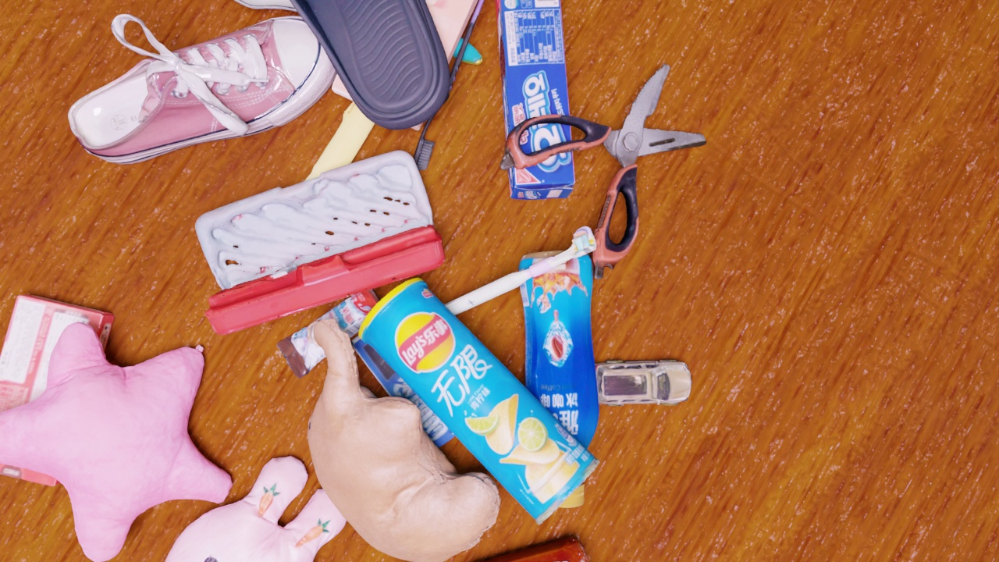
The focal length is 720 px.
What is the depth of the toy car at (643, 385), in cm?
64.4
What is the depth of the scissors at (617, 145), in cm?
62.3
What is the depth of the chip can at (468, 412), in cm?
57.9
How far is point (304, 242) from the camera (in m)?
0.56
